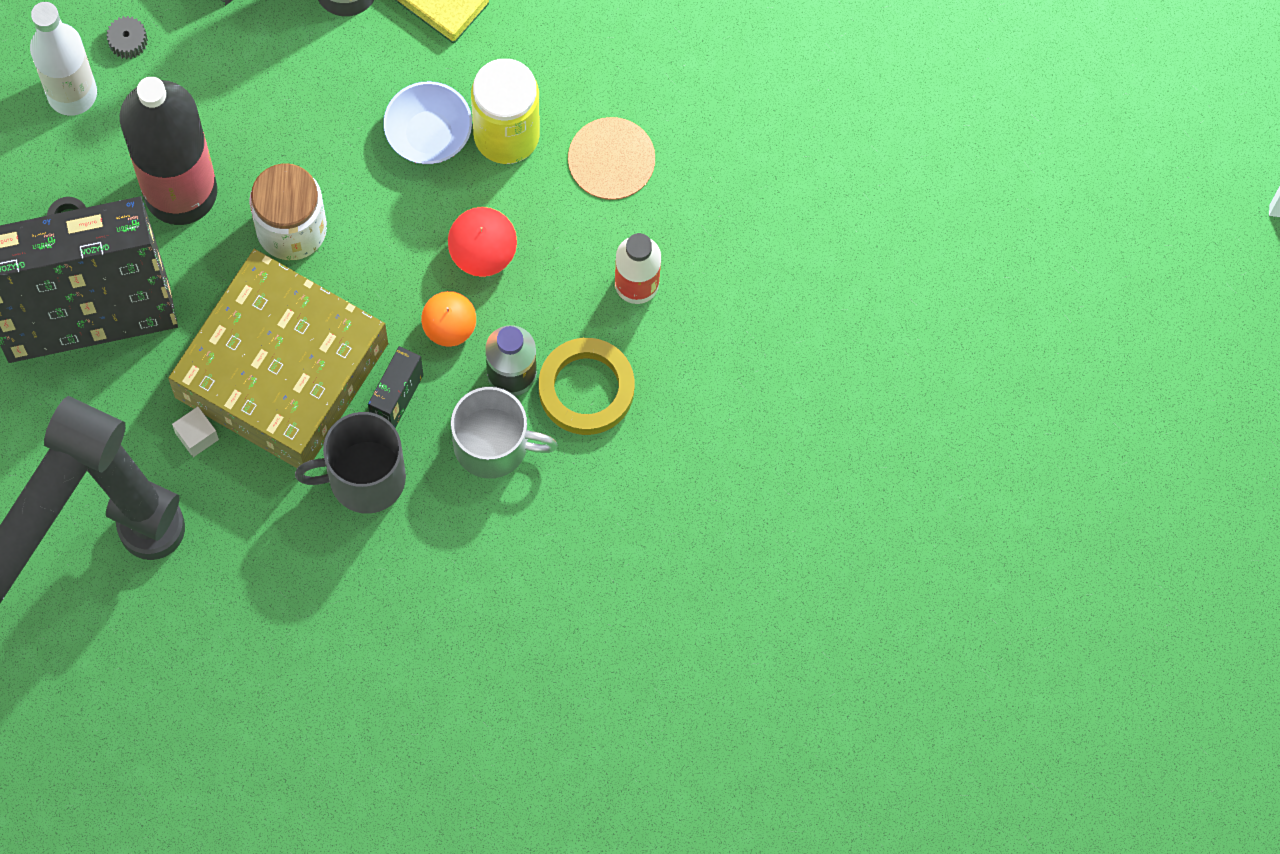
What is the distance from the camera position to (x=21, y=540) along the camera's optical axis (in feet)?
11.913

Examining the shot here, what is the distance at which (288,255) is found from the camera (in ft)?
13.575

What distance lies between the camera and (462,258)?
4.105m

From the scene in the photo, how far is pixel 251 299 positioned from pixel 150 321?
12.6 centimetres

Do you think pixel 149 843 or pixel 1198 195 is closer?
pixel 149 843

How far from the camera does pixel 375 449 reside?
4.089 meters

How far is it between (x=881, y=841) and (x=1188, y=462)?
22.79 inches

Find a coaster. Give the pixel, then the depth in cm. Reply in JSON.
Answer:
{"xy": [611, 158], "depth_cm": 420.1}

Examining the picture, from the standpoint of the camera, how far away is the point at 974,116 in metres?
4.231

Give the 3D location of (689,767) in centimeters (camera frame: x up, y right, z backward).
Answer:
(-38.5, 5.6, -399.1)

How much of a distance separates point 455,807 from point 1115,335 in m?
0.954

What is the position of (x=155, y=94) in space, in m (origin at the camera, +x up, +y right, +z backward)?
(0.366, -0.534, -3.884)

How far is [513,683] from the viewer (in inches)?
158.08

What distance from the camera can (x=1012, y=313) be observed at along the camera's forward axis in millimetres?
4158

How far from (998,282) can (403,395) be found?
718mm

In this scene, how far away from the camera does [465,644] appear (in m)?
4.028
